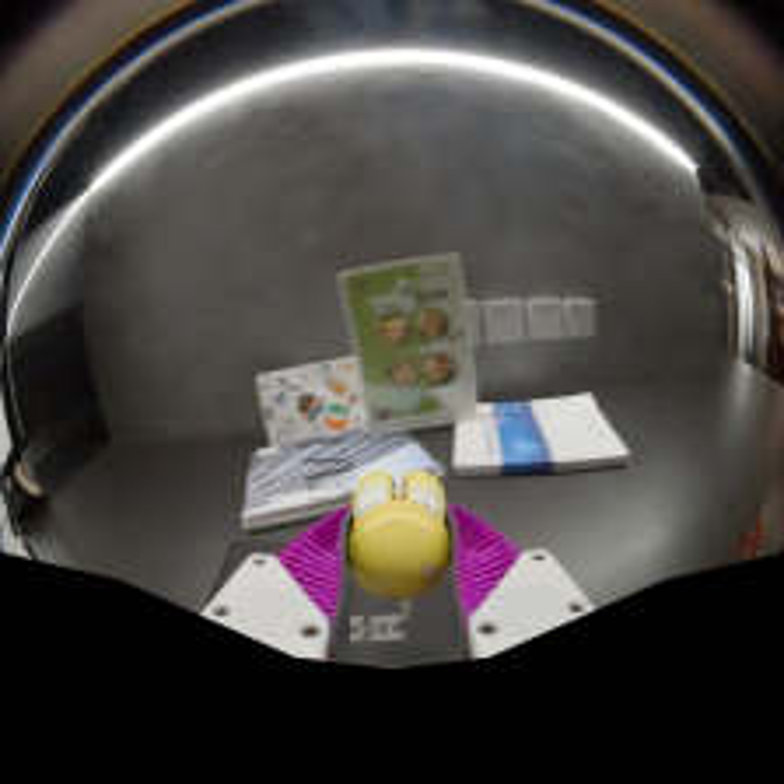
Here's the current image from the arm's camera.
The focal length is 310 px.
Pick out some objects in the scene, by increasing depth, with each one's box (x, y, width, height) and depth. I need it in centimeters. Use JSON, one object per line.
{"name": "striped book", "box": [242, 430, 202, 102], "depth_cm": 44.9}
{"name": "blue and white book", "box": [452, 392, 178, 84], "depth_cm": 46.5}
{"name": "green photo frame", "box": [340, 256, 136, 174], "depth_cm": 52.7}
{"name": "white wall socket", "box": [564, 298, 31, 42], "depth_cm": 60.0}
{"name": "white wall socket", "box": [466, 301, 17, 45], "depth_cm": 60.0}
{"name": "white wall socket", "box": [528, 298, 36, 42], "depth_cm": 60.1}
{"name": "white patterned card", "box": [256, 357, 112, 87], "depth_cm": 60.3}
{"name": "white wall socket", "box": [483, 298, 42, 45], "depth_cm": 60.4}

